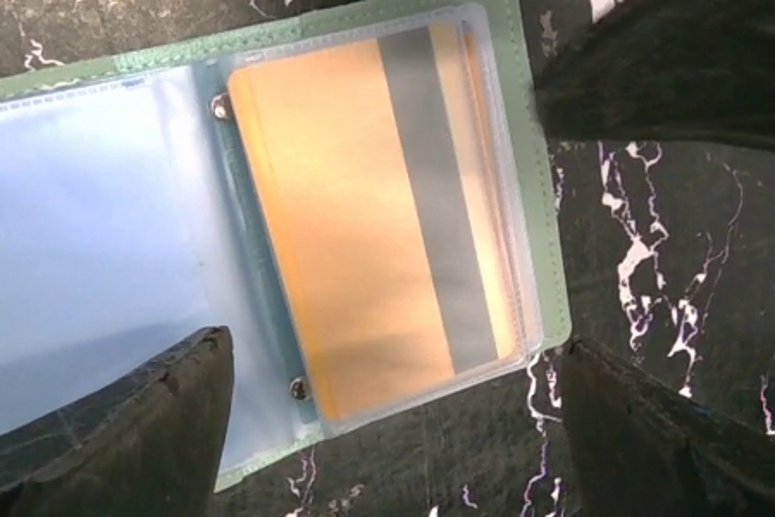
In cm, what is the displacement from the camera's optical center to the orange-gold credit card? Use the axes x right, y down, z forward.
(-1.0, -3.4, 17.0)
